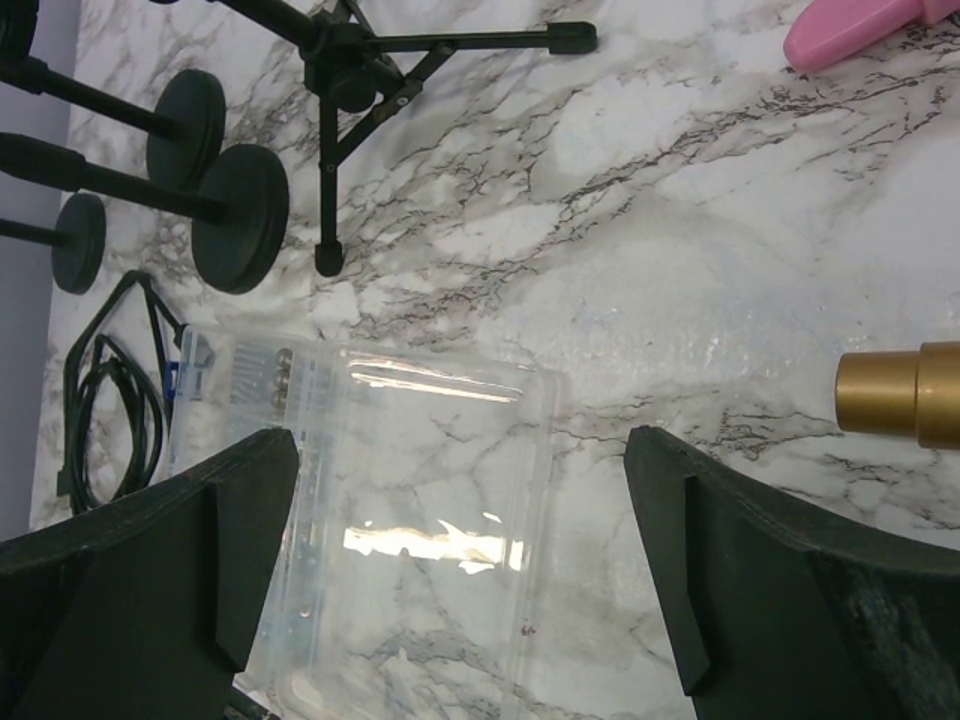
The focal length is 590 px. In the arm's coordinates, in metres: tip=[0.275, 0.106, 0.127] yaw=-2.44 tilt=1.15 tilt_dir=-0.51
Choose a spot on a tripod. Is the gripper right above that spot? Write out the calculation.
Tripod: at (348, 71)
Where the gripper would land: (642, 444)
Gap right in the image ≈ -0.110 m
Gap up in the image ≈ 0.178 m
Image right, in the arm's axes = (cos(yaw), sin(yaw)) = (cos(-2.44), sin(-2.44)) = (-0.764, -0.645)
Image up, in the arm's axes = (-sin(yaw), cos(yaw)) = (0.645, -0.764)
Move = gap right · image right + gap up · image up = -0.110 · (-0.764, -0.645) + 0.178 · (0.645, -0.764) = (0.199, -0.065) m
Target = tip + move = (0.275, 0.106) + (0.199, -0.065) = (0.474, 0.041) m
Distance to move = √(0.199² + (-0.065)²) = 0.209 m
Lined up (within 0.02 m)? 0.209 ≥ 0.02, so no
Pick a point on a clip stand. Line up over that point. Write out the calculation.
Clip stand: at (237, 210)
Where the gripper would land: (642, 444)
Gap right in the image ≈ -0.279 m
Gap up in the image ≈ 0.167 m
Image right, in the arm's axes = (cos(yaw), sin(yaw)) = (cos(-2.44), sin(-2.44)) = (-0.764, -0.645)
Image up, in the arm's axes = (-sin(yaw), cos(yaw)) = (0.645, -0.764)
Move = gap right · image right + gap up · image up = -0.279 · (-0.764, -0.645) + 0.167 · (0.645, -0.764) = (0.321, 0.052) m
Target = tip + move = (0.275, 0.106) + (0.321, 0.052) = (0.596, 0.158) m
Distance to move = √(0.321² + 0.052²) = 0.325 m
Lined up before moving (within 0.02 m)? 0.325 ≥ 0.02, so no
